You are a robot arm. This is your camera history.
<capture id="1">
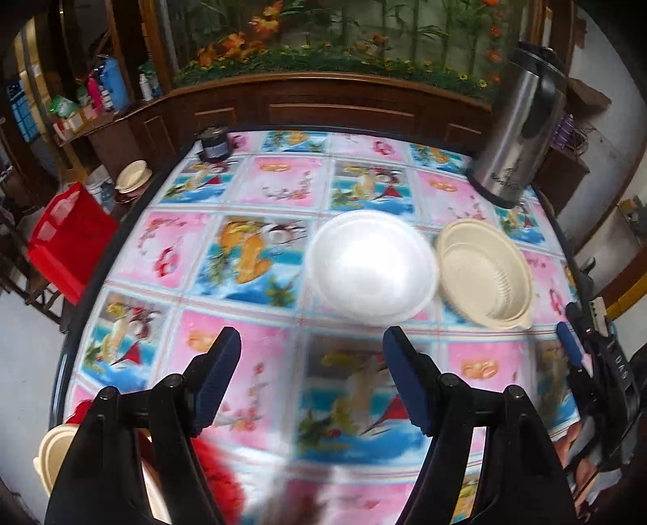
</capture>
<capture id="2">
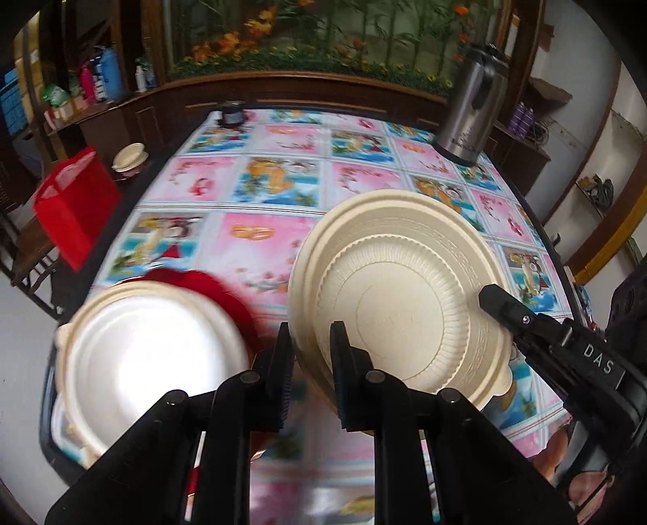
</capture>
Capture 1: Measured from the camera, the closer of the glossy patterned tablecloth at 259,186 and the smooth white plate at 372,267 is the smooth white plate.
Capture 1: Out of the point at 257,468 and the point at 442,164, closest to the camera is the point at 257,468.
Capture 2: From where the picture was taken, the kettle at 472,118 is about 0.383 metres away.
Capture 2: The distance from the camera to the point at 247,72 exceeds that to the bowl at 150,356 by 0.800 metres.
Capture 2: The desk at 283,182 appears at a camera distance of 0.364 metres.
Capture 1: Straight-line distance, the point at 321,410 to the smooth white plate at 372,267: 0.161 metres.
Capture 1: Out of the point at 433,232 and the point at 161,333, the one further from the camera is the point at 433,232.
